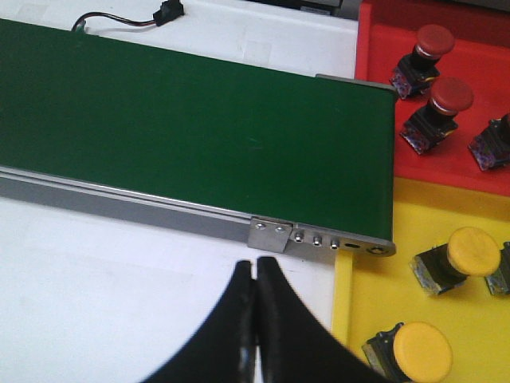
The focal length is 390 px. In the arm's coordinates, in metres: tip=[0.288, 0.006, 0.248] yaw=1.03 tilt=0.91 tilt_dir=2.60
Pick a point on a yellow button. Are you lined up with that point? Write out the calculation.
Yellow button: at (422, 350)
Going straight down, the gripper lands at: (261, 373)
Offset right in the picture ~ 0.106 m
Offset up in the picture ~ 0.003 m
Picture right, in the arm's axes = (cos(yaw), sin(yaw)) = (cos(1.03), sin(1.03)) = (0.515, 0.857)
Picture up, in the arm's axes = (-sin(yaw), cos(yaw)) = (-0.857, 0.515)
Move = offset right * picture right + offset up * picture up = 0.106 * (0.515, 0.857) + 0.003 * (-0.857, 0.515) = (0.052, 0.092) m
Goal = tip + move = (0.288, 0.006) + (0.052, 0.092) = (0.340, 0.098) m
Length of the move = sqrt(0.052**2 + 0.092**2) = 0.106 m
Lined up (within 0.02 m)? 0.106 >= 0.02, so no
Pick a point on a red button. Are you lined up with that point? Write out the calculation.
Red button: at (436, 40)
Going straight down, the gripper lands at: (261, 373)
Offset right in the picture ~ 0.184 m
Offset up in the picture ~ 0.283 m
Picture right, in the arm's axes = (cos(yaw), sin(yaw)) = (cos(1.03), sin(1.03)) = (0.515, 0.857)
Picture up, in the arm's axes = (-sin(yaw), cos(yaw)) = (-0.857, 0.515)
Move = offset right * picture right + offset up * picture up = 0.184 * (0.515, 0.857) + 0.283 * (-0.857, 0.515) = (-0.148, 0.303) m
Goal = tip + move = (0.288, 0.006) + (-0.148, 0.303) = (0.140, 0.309) m
Length of the move = sqrt((-0.148)**2 + 0.303**2) = 0.337 m
Lined up (within 0.02 m)? 0.337 >= 0.02, so no
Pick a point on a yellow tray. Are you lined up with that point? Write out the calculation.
Yellow tray: at (379, 294)
Going straight down, the gripper lands at: (261, 373)
Offset right in the picture ~ 0.107 m
Offset up in the picture ~ 0.059 m
Picture right, in the arm's axes = (cos(yaw), sin(yaw)) = (cos(1.03), sin(1.03)) = (0.515, 0.857)
Picture up, in the arm's axes = (-sin(yaw), cos(yaw)) = (-0.857, 0.515)
Move = offset right * picture right + offset up * picture up = 0.107 * (0.515, 0.857) + 0.059 * (-0.857, 0.515) = (0.005, 0.122) m
Goal = tip + move = (0.288, 0.006) + (0.005, 0.122) = (0.293, 0.128) m
Length of the move = sqrt(0.005**2 + 0.122**2) = 0.122 m
Lined up (within 0.02 m)? 0.122 >= 0.02, so no
